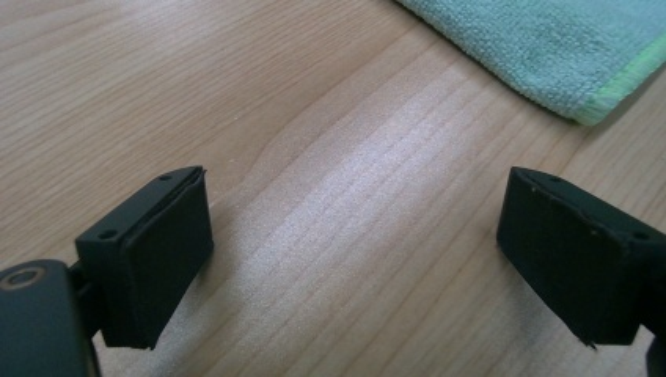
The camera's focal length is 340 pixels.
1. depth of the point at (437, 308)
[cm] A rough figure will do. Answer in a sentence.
From the viewpoint of this photo, the point at (437, 308) is 9 cm away.
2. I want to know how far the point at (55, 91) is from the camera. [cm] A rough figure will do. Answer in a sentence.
Seen from the camera, the point at (55, 91) lies at a depth of 12 cm.
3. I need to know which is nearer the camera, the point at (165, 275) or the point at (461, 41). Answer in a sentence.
Between the point at (165, 275) and the point at (461, 41), the one that comes first in depth is the point at (165, 275).
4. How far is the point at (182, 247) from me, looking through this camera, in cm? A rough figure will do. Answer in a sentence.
Looking through the camera, the point at (182, 247) is about 8 cm away.
